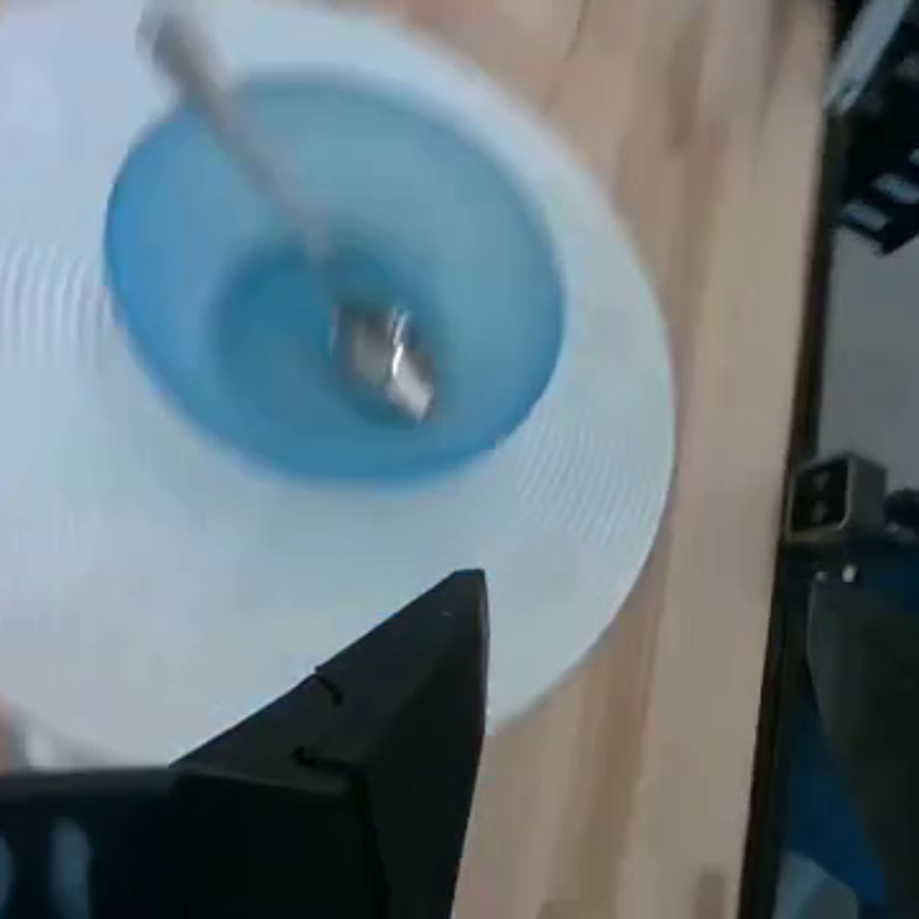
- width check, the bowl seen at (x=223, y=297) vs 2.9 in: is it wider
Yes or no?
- Yes.
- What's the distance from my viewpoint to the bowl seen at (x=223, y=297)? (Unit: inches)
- About 14.2 in from the camera.
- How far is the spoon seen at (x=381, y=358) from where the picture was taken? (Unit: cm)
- About 38.2 cm.
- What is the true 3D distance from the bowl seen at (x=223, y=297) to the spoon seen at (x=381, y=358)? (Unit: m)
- Somewhere around 0.072 m.
